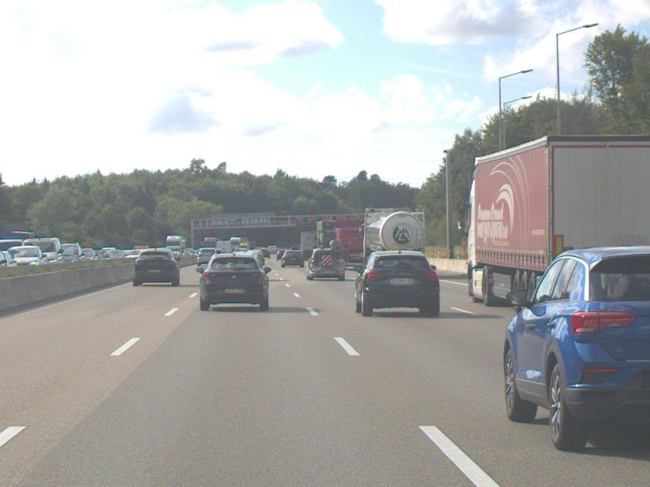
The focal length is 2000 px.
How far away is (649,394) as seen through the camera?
13.2 m

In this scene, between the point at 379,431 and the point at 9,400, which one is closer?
the point at 379,431

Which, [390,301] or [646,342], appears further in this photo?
[390,301]

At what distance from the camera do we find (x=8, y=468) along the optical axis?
14006 millimetres

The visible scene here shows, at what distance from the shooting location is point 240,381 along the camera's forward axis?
2292 cm

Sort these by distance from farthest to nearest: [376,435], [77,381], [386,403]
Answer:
[77,381], [386,403], [376,435]

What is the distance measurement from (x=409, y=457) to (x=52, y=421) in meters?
4.08

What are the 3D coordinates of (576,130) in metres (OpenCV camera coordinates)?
(5.20, -2.32, 41.55)

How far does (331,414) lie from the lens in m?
18.6

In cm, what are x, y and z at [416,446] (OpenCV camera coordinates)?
(71, 156, 1550)

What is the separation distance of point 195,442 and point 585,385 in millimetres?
3622

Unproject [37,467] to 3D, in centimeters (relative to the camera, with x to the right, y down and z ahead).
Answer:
(-202, 156, 1399)

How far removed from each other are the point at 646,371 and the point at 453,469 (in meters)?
1.52

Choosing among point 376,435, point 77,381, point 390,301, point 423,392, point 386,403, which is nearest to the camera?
point 376,435

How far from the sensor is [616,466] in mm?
13697

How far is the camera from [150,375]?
79.6 feet

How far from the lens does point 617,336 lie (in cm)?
1363

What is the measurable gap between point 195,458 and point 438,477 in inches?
85.5

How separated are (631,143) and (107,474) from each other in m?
29.4

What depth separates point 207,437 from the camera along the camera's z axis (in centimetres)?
1622

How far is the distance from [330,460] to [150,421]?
3.63 m

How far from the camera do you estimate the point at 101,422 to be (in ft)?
57.9

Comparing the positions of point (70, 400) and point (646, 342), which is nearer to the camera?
point (646, 342)
